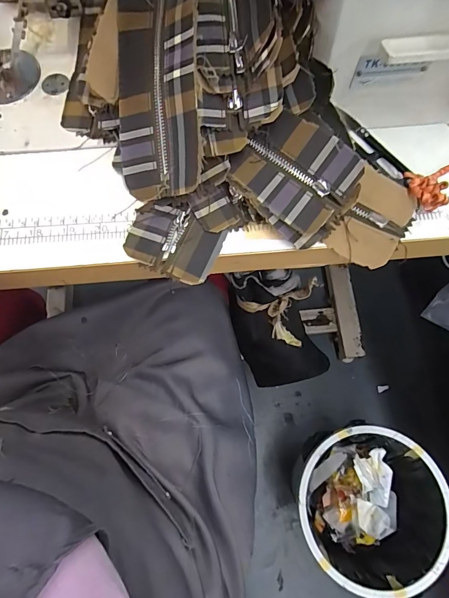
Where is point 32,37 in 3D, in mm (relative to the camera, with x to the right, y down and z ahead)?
(-176, -240, 340)

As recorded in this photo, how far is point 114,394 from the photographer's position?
434mm

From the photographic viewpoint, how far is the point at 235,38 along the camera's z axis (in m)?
0.260

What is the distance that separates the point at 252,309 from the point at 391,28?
0.964ft

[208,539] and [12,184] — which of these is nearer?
[12,184]

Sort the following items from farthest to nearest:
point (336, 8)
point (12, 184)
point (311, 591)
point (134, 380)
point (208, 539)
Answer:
point (311, 591), point (134, 380), point (208, 539), point (12, 184), point (336, 8)

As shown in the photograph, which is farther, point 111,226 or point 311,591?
point 311,591

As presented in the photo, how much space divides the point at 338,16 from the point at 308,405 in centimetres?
87.4

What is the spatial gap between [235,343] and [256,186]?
250 millimetres

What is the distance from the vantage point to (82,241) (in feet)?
0.933

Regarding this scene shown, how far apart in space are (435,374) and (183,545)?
808 mm

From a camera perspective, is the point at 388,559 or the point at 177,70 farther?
the point at 388,559

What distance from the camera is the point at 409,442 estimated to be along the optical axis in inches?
26.70

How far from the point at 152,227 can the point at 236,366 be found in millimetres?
252

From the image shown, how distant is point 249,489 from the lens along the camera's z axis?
438mm

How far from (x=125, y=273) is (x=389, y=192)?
21.1 cm

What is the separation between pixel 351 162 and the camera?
0.877ft

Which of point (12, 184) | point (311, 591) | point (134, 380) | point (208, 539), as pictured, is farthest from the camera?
point (311, 591)

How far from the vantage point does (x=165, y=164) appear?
0.277 meters

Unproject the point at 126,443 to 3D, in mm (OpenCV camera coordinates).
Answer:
(-103, 152, 391)

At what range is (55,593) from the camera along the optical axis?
0.170m

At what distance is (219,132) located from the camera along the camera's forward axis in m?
0.271

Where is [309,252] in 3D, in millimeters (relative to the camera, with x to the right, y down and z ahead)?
(66, -35, 285)
